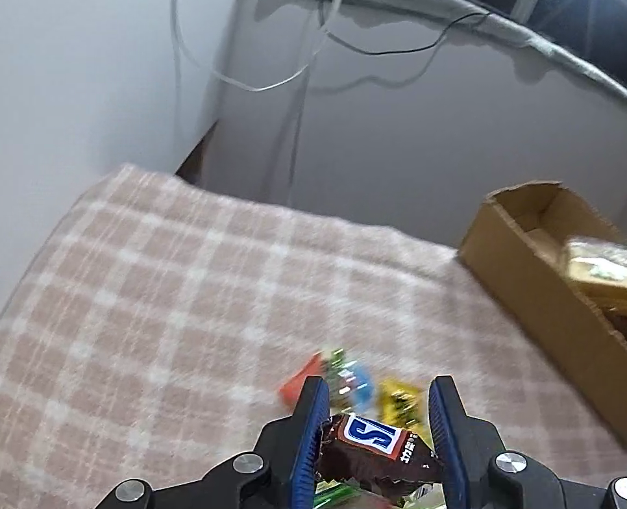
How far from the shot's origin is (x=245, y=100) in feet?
2.232

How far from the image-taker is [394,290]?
0.939 ft

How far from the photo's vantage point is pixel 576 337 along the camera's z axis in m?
0.241

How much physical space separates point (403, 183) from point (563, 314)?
536 mm

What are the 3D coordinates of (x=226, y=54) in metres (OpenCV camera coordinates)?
(-0.156, -0.336, 0.604)

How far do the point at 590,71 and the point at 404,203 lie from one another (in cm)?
45.8

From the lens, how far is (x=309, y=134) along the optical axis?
0.712 metres

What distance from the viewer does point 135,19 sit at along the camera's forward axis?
288 mm

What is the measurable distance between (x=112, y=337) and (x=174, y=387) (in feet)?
0.164

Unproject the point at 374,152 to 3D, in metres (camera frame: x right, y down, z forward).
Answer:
(0.108, -0.191, 0.718)

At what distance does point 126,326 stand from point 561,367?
31.2 centimetres

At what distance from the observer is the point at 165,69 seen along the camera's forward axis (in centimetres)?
39.6

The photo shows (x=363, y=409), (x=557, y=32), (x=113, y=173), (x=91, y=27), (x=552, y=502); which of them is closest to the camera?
(x=552, y=502)

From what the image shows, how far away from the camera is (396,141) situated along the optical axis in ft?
2.293

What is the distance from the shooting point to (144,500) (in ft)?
0.218

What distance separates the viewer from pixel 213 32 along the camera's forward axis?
0.500 meters

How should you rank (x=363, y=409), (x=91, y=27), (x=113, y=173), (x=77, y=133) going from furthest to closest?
(x=113, y=173) > (x=77, y=133) > (x=91, y=27) > (x=363, y=409)

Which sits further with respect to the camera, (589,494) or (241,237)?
(241,237)

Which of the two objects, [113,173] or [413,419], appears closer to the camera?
[413,419]

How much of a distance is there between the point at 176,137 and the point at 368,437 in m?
0.516

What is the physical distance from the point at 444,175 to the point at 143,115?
0.554 metres

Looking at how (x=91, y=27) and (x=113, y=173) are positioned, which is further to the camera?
(x=113, y=173)

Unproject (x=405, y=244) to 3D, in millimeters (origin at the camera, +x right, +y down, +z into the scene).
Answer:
(77, -9, 331)
